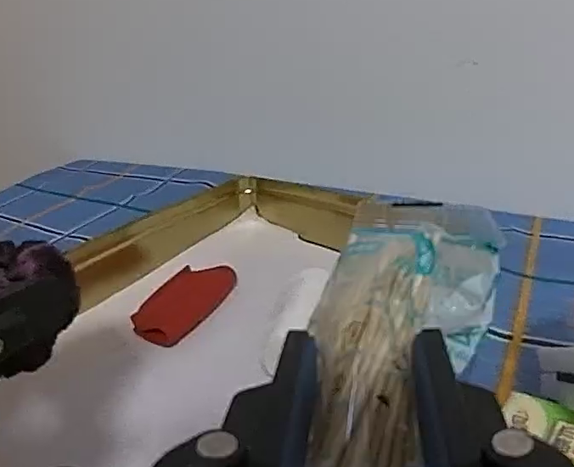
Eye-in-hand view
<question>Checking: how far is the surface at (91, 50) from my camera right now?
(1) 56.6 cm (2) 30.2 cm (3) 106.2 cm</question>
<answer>1</answer>
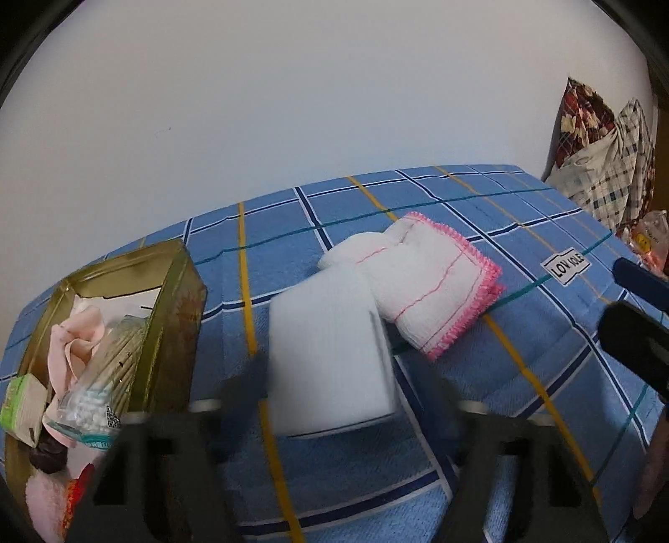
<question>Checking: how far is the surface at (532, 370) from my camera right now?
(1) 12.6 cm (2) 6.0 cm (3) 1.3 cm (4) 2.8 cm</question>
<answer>1</answer>
